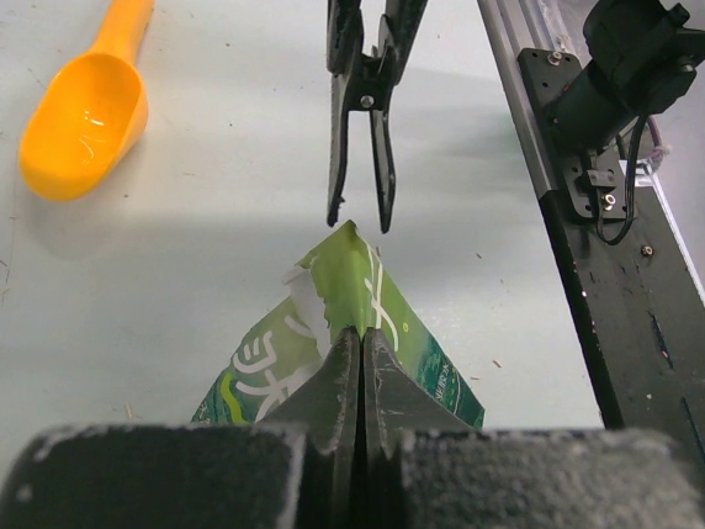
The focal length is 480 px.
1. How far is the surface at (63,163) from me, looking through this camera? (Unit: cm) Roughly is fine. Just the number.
31
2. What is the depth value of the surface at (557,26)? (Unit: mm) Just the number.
530
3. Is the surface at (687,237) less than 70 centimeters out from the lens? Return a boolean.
true
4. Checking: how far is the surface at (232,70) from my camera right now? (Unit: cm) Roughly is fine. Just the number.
41
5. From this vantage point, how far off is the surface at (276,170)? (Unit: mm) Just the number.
374
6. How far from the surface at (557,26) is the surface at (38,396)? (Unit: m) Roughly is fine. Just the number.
0.59
